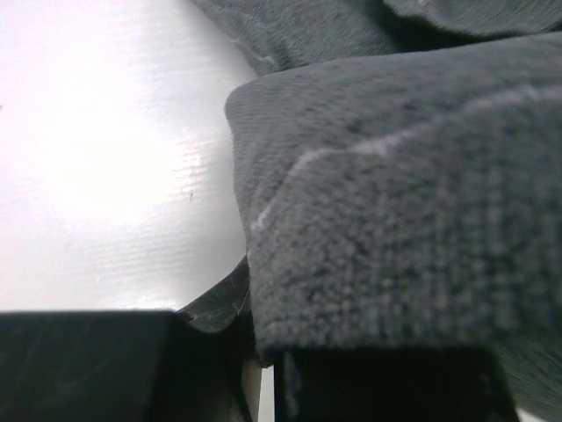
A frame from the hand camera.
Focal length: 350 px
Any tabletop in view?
Yes.
